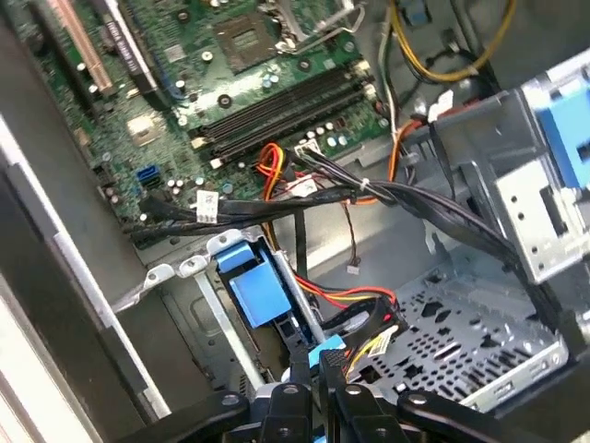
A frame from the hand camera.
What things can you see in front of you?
Circuit board, memory slots, cables, blue plastic parts, metal brackets, perforated metal panel
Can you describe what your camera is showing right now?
I see the inside of an open desktop computer case, with a green circuit board at the top, bundles of cables across the middle, and metal brackets with blue parts.
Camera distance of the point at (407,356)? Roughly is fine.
10 inches.
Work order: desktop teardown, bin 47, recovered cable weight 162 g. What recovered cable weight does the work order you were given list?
162 g
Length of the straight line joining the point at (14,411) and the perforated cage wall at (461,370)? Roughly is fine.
14 inches.
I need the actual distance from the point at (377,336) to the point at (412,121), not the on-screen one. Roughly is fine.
7 inches.
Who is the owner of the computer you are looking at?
I can't tell who owns it from what I see.
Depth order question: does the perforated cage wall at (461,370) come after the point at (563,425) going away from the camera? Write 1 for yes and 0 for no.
1
